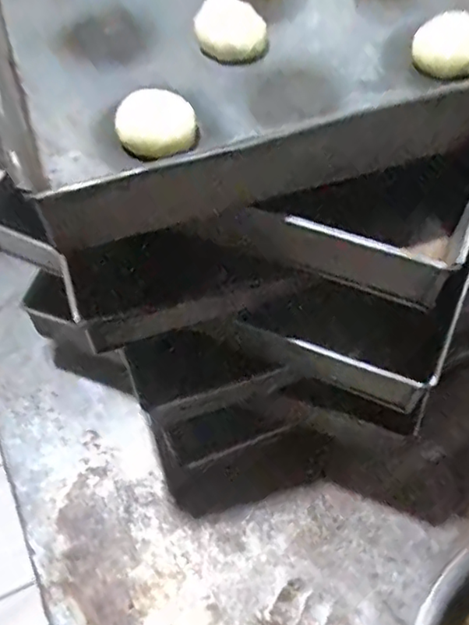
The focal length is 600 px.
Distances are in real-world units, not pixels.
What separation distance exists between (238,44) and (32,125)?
180 millimetres

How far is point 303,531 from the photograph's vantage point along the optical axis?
65.5cm

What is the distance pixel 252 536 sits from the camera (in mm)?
649

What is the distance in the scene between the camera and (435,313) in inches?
20.79

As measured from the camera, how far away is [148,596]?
624 mm

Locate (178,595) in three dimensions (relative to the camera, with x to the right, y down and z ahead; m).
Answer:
(-0.060, 0.303, 0.626)

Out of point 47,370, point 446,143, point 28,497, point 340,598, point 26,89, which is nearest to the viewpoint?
point 446,143

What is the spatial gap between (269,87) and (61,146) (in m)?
0.174

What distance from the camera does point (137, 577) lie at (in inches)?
24.99

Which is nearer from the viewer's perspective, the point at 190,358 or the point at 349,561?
the point at 190,358

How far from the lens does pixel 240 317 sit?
19.62 inches

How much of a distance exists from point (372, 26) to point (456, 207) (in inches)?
7.47

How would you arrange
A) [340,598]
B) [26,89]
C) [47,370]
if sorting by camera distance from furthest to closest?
[47,370] → [340,598] → [26,89]

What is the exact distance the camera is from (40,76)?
1.646ft

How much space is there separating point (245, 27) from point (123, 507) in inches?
19.93

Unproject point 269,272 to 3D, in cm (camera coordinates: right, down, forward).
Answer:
(2.7, -3.1, 47.3)

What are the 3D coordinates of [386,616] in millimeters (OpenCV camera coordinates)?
(155, 311, 608)

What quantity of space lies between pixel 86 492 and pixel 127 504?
0.051 m

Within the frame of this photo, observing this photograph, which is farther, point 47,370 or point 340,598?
point 47,370

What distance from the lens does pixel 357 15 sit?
1.760ft

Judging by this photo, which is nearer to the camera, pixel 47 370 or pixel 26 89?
pixel 26 89

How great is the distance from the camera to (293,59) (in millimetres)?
516

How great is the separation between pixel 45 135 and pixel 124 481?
41.4 centimetres
